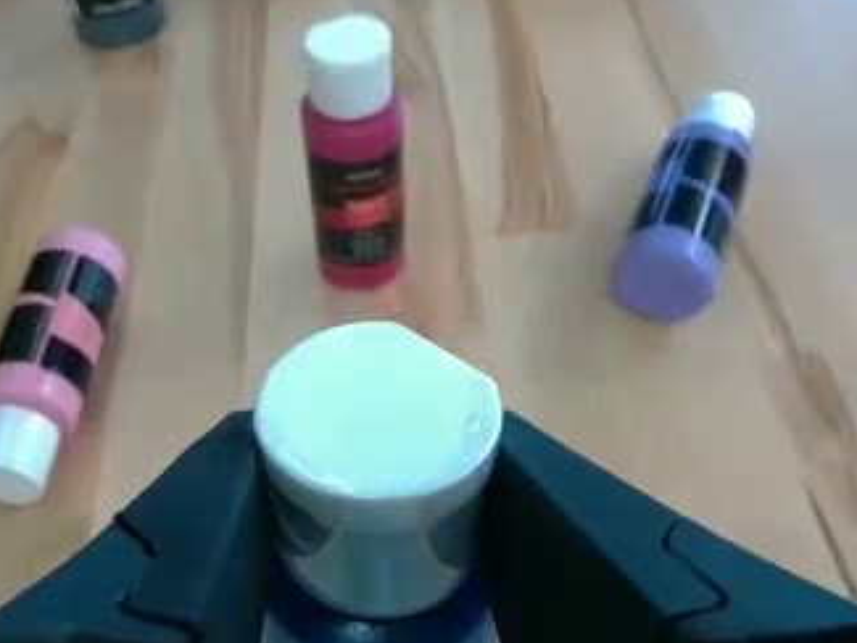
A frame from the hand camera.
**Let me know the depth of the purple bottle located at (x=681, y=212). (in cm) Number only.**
29.3

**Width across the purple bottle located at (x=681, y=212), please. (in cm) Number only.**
3.2

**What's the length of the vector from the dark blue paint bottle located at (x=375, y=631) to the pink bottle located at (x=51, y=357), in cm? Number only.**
20.7

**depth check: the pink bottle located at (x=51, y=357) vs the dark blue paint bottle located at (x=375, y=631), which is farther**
pink bottle

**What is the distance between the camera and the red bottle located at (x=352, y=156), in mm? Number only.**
279

